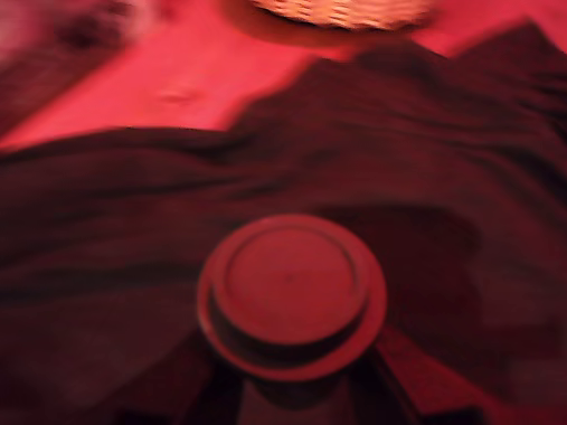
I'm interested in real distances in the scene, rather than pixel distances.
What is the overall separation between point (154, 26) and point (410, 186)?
29.9cm

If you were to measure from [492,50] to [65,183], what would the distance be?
30.4cm

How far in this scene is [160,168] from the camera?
1.036 ft

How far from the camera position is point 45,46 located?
365mm

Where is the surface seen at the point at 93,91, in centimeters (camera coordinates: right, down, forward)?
(-15.5, -9.9, 40.8)

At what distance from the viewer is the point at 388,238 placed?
297 millimetres

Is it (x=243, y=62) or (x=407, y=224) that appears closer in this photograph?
(x=407, y=224)

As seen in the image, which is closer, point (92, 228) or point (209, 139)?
point (92, 228)

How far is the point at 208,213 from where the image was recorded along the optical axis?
29.0 cm

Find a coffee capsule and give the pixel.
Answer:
(290, 293)

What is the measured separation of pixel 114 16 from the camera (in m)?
0.415

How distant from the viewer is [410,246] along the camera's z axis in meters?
0.296

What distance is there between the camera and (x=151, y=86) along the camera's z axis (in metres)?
0.415

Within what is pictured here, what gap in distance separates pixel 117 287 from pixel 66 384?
5.5cm

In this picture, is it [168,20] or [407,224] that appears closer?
[407,224]

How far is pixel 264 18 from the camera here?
49.3 centimetres

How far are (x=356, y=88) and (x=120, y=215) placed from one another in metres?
0.177

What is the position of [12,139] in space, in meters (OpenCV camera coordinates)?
(-0.197, -0.054, 0.364)
